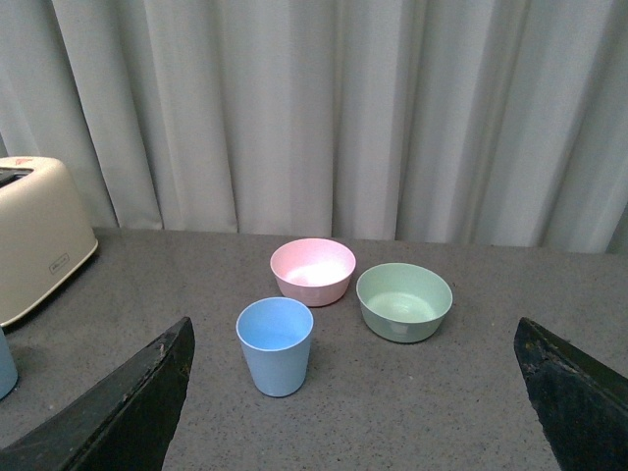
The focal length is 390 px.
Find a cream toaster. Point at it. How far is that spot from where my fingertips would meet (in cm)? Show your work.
Where the fingertips would meet: pixel (345, 328), depth ~ 10.0 cm
Cream toaster: pixel (39, 246), depth ~ 52.5 cm
Ahead = object depth - fingertip depth = 52.5 - 10.0 = 42.5 cm
Right of the fingertips ~ -38.1 cm
Down from the fingertips ~ -1.4 cm
Distance = sqrt(ahead**2 + right**2 + down**2) = sqrt(42.5**2 + (-38.1)**2 + (-1.4)**2) = 57.1 cm
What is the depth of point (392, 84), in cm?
55.7
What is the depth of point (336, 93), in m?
0.59
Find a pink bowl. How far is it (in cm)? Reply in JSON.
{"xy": [312, 270], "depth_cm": 60.0}
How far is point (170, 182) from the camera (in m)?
0.67
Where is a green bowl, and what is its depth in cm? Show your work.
Position in the image: (402, 299)
Opposite edges: (360, 303), (452, 303)
Size in pixels = 452 - 360 = 92 px
True size ~ 11.5 cm
Distance from the camera = focal length * true size / size in pixels = 390 * 11.5 / 92 = 48.8 cm
